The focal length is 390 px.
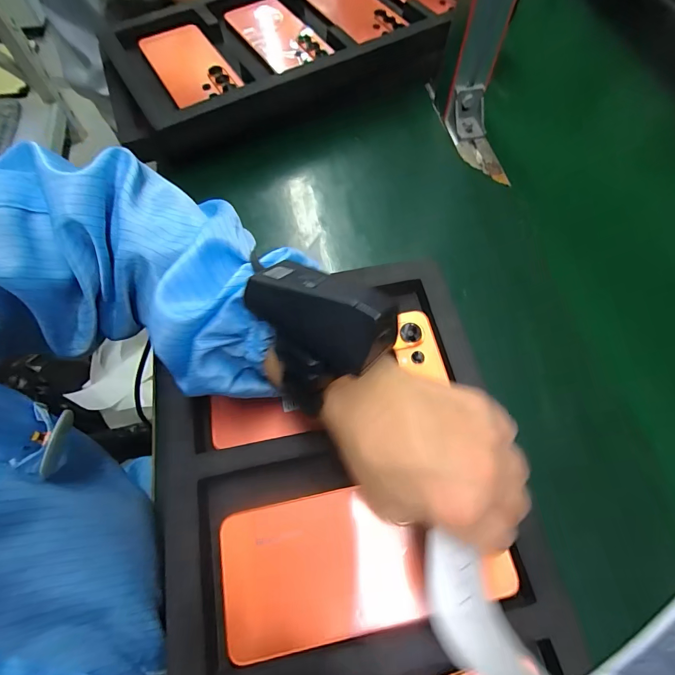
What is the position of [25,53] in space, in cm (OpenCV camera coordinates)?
(-96.3, -87.8, 121.4)

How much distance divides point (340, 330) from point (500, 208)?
1.134 feet

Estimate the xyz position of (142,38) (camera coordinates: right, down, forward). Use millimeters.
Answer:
(-236, -363, 473)

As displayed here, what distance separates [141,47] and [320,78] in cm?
23.1

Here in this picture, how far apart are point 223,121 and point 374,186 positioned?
17.3cm

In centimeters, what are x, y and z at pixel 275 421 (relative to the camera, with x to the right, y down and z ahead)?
(-4.3, 5.9, 27.0)

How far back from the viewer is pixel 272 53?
1.553 ft

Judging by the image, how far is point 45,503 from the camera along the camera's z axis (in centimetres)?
19.7

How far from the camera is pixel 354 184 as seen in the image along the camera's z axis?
0.430 meters

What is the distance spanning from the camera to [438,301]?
29.5 centimetres

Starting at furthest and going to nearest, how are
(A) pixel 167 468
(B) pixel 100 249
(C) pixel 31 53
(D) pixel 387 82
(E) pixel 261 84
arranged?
(C) pixel 31 53
(D) pixel 387 82
(E) pixel 261 84
(A) pixel 167 468
(B) pixel 100 249

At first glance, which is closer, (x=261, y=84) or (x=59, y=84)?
(x=261, y=84)

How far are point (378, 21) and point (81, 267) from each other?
0.488 m

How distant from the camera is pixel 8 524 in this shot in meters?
0.182

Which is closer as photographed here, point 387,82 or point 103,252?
point 103,252

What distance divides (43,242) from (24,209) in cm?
1.8

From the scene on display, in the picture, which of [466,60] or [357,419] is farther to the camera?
[466,60]

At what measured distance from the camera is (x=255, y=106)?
40.9 cm

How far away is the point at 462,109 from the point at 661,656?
512 mm

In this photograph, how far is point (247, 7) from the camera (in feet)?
1.628

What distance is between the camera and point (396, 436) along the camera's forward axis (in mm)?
183

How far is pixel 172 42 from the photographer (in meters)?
0.466

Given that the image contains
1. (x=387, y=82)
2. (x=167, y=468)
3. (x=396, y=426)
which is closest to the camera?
(x=396, y=426)
